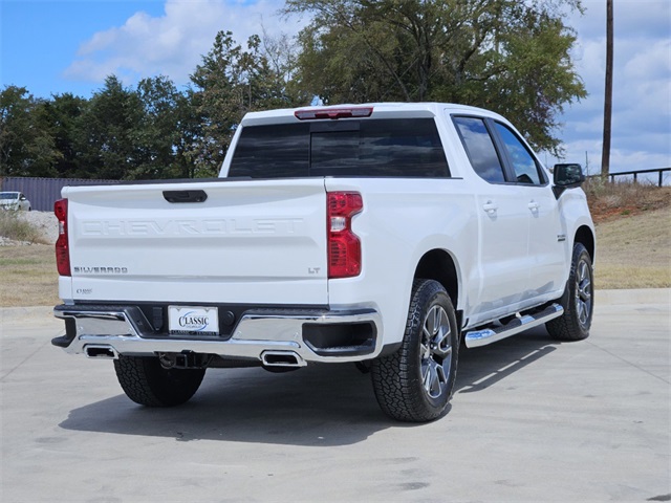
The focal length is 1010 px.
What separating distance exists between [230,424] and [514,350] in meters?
3.85

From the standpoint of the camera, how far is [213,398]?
7.71 metres

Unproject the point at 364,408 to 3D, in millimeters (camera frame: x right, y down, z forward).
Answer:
(203, 1103, 7090)

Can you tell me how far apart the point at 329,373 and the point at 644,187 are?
27668 mm

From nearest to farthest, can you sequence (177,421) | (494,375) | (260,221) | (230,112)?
(260,221), (177,421), (494,375), (230,112)

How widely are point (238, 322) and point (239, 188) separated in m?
0.78

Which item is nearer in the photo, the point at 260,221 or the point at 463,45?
the point at 260,221

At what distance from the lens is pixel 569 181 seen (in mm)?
9133

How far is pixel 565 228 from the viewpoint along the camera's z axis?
30.7ft

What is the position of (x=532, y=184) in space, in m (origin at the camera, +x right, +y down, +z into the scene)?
(1.68, -0.57, 8.61)

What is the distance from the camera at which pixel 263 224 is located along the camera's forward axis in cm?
578

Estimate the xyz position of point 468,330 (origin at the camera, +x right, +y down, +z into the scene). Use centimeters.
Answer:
(98, 58, 742)

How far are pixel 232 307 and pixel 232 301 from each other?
1.4 inches

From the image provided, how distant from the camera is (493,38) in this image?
44.7 meters

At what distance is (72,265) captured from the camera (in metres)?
6.41

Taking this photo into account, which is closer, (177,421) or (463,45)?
(177,421)

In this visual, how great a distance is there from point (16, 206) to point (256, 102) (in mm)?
27810

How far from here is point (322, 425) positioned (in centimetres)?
657

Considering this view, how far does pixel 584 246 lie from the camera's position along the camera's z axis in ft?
34.0

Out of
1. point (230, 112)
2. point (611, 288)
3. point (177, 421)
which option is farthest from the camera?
point (230, 112)

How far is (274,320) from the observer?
18.7 ft

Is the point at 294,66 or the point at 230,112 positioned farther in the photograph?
the point at 230,112

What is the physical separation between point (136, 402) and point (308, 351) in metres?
2.26
